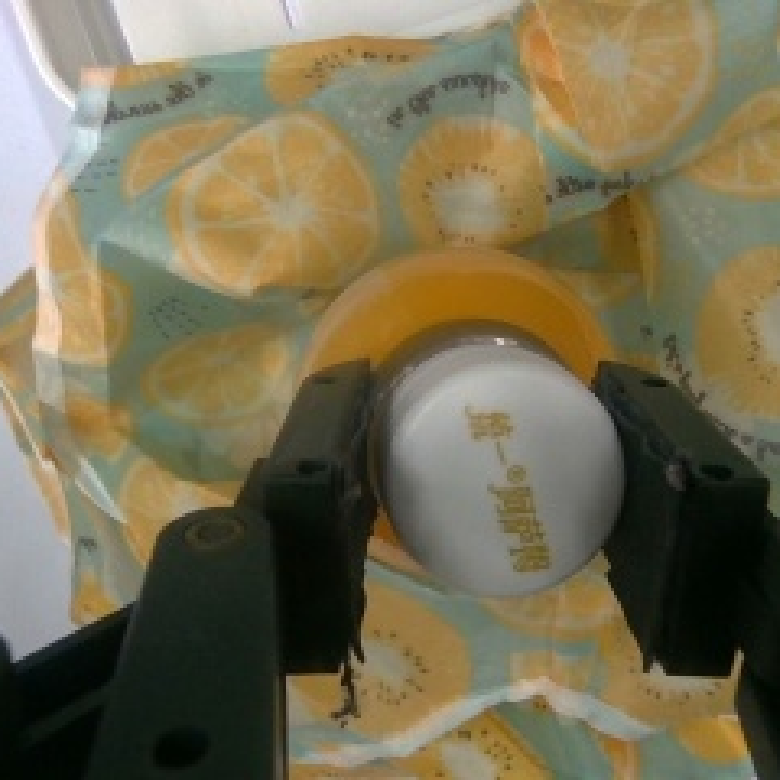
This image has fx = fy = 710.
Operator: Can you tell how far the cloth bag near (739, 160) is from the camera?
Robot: Maybe 19.6 centimeters.
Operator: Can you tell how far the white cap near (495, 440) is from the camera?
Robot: Maybe 8.7 centimeters.
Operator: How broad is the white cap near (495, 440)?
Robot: Close to 3.0 centimeters.
